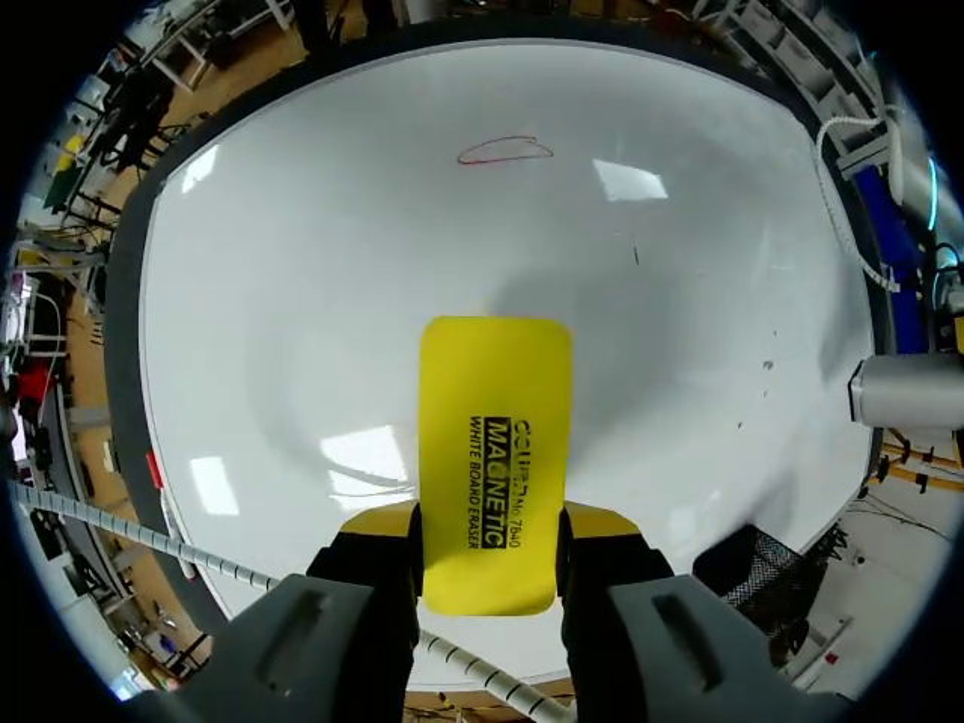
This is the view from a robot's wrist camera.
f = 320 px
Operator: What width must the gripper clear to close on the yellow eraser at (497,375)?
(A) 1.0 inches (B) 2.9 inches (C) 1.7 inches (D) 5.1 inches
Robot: C
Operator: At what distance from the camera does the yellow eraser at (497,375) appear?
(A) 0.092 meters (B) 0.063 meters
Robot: A
